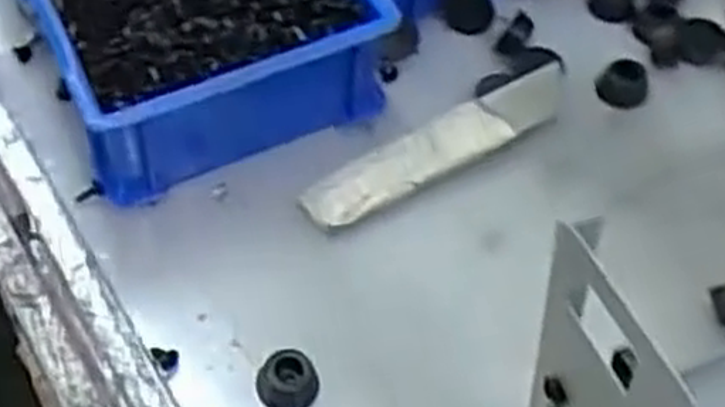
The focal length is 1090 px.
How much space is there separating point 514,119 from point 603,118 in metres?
0.05

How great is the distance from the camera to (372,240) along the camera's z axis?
1.605 feet

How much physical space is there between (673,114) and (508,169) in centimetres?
9.3

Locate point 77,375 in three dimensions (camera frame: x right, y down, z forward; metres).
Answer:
(-0.116, 0.070, 0.441)

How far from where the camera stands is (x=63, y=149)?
1.659 ft

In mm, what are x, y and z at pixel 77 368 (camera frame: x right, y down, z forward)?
(-116, 67, 442)

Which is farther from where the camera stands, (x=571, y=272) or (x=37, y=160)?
(x=37, y=160)

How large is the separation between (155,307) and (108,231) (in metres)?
0.05

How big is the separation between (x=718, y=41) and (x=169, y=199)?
28.4 centimetres

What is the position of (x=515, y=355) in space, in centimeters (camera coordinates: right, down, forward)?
(6.2, 6.2, 45.7)

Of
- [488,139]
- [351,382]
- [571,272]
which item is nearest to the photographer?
[571,272]

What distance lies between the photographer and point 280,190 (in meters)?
0.49

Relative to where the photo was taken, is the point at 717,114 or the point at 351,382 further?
the point at 717,114

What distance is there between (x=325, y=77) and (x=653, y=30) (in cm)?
17.1

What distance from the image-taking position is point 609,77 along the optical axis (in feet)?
1.75

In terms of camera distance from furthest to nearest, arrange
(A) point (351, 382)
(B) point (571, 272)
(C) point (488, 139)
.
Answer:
(C) point (488, 139) → (A) point (351, 382) → (B) point (571, 272)

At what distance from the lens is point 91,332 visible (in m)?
0.46

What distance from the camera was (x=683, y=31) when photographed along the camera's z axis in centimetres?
54.9

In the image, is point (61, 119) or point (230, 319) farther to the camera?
point (61, 119)

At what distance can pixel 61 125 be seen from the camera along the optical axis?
51.4cm

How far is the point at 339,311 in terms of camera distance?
1.556ft

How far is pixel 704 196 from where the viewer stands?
51.2 centimetres

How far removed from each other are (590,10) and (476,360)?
8.31 inches
